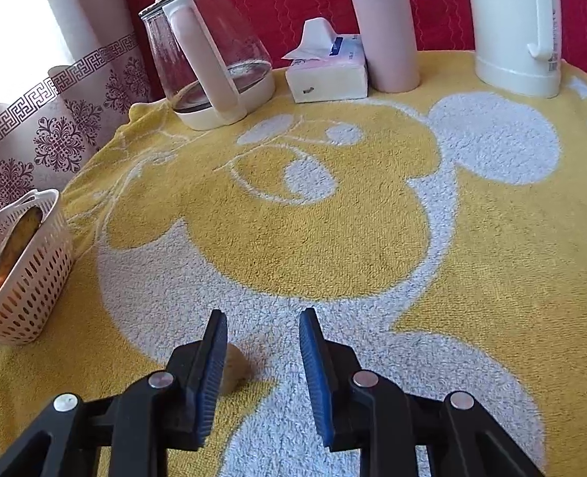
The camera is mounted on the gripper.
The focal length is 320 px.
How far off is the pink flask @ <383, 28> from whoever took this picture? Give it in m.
about 0.280 m
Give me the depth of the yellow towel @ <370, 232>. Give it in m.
about 0.204 m
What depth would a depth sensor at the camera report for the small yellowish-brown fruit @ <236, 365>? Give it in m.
about 0.161 m
